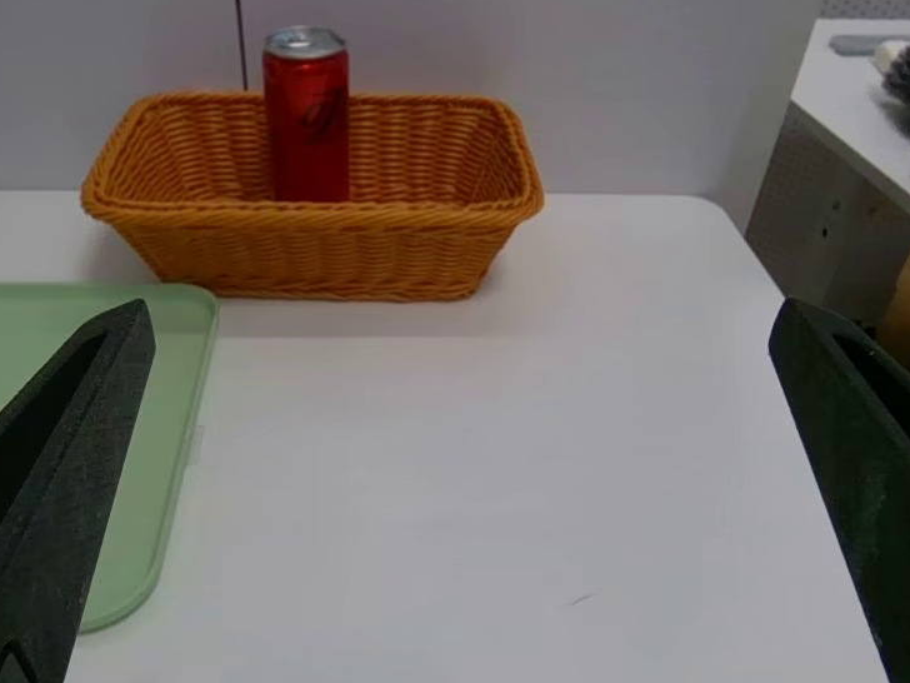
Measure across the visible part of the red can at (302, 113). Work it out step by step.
Actual size ≈ 5.5 cm
Edge pixels: (265, 114), (347, 113)
Size in pixels = √((347 − 265)² + (114 − 113)²) = 82 px
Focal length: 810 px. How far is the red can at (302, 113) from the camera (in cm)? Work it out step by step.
Depth = focal length × actual size / size in pixels = 810 × 5.5 / 82 = 54.3 cm
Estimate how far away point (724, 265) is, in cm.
62.7
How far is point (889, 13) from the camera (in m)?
1.309
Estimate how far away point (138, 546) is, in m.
0.403
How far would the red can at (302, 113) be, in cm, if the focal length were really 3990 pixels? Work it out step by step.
Depth = focal length × actual size / size in pixels = 3990 × 5.5 / 82 = 267.6 cm
